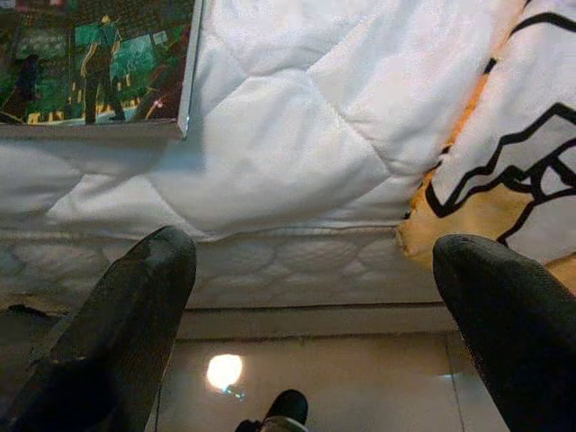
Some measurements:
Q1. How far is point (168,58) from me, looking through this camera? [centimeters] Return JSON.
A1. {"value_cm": 20.8}

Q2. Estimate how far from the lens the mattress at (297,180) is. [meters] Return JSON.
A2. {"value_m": 0.229}

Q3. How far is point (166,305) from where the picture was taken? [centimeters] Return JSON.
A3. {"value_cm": 7.7}

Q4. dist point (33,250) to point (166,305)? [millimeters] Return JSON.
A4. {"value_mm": 273}

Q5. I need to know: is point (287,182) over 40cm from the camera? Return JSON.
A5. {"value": false}

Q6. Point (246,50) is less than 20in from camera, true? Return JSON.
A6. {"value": true}

